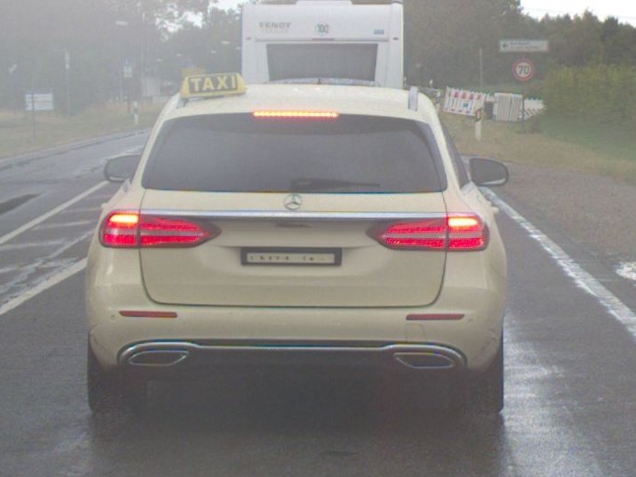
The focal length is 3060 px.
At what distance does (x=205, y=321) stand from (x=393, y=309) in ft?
2.55

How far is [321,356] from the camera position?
12.4 meters

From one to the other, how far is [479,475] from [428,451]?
34cm

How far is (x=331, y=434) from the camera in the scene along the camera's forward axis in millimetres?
12604

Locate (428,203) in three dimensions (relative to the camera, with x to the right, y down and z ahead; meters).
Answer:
(0.45, -0.14, 12.55)

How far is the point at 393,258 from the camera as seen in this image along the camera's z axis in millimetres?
12530

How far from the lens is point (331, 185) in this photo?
12497 millimetres

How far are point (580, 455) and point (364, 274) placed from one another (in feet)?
3.73

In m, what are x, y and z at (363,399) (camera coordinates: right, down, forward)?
(0.19, 0.65, 12.51)

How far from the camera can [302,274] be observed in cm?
1251

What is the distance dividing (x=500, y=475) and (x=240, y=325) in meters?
1.23

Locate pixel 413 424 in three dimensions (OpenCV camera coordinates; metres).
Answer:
(0.40, 0.77, 12.82)

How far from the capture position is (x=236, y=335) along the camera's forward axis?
12.5 m

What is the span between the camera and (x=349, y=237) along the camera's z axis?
12.6 m

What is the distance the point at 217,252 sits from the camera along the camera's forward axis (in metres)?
12.5

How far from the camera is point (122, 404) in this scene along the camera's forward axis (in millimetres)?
12490

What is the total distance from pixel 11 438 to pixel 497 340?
79.9 inches

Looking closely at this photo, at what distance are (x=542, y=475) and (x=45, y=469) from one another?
1.96 metres
